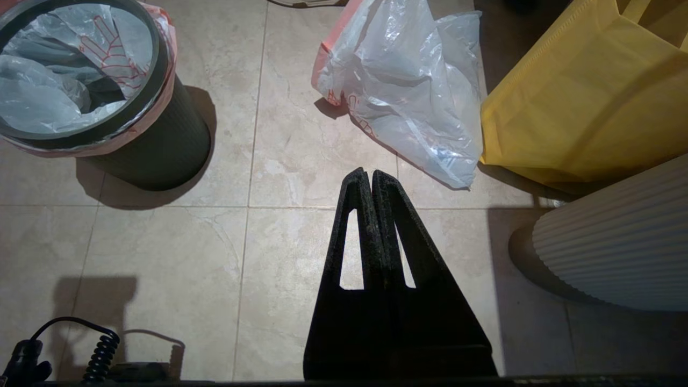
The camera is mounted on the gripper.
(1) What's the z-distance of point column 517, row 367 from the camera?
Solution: About 23.7 in.
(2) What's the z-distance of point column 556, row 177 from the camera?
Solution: About 24.9 in.
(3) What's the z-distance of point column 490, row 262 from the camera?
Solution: About 26.1 in.
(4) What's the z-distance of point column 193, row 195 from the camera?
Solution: About 27.6 in.
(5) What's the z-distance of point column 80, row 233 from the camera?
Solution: About 26.6 in.
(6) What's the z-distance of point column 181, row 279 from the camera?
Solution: About 25.6 in.
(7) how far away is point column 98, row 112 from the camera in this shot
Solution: About 18.3 in.
